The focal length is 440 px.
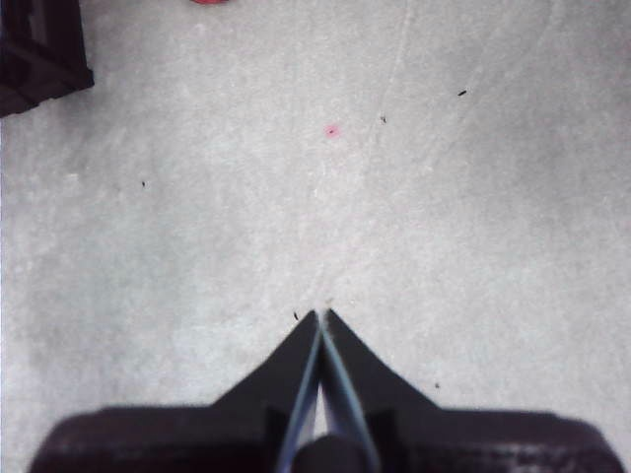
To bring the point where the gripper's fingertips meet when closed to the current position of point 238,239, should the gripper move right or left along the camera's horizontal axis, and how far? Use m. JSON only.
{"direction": "left", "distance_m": 0.064}

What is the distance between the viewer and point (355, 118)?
316 millimetres

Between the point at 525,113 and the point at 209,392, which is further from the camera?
the point at 209,392

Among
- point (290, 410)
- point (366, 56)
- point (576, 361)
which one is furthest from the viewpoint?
point (366, 56)

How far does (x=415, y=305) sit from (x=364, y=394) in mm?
218

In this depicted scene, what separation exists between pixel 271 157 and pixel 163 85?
0.116 meters

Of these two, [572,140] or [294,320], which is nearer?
[572,140]

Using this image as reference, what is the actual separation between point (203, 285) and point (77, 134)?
180 millimetres

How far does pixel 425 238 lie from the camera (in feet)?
0.970

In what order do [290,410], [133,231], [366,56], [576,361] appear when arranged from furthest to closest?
[133,231] → [366,56] → [576,361] → [290,410]

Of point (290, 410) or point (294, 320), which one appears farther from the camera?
point (294, 320)

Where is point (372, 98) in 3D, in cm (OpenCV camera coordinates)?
(3.4, -9.7, 31.3)

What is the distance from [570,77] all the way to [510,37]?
0.150ft

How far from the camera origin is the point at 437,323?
28.9cm

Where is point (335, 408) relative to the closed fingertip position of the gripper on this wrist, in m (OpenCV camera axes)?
(0.003, 0.014, -0.031)

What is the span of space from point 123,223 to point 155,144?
7.0 centimetres

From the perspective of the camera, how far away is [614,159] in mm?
267

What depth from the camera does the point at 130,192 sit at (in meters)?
0.366

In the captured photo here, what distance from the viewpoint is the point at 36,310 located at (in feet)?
1.261

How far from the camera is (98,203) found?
14.75 inches

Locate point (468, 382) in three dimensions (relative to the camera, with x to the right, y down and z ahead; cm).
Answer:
(9.1, 9.3, 28.1)

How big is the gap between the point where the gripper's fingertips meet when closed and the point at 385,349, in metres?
0.176

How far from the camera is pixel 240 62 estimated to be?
1.133 ft

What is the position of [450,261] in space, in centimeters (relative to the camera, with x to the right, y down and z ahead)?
(8.2, 1.7, 29.0)

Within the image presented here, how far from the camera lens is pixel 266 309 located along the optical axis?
0.324 metres

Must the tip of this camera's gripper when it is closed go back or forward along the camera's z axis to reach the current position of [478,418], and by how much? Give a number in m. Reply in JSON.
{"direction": "back", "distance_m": 0.077}

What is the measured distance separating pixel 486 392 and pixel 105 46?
40.3 cm
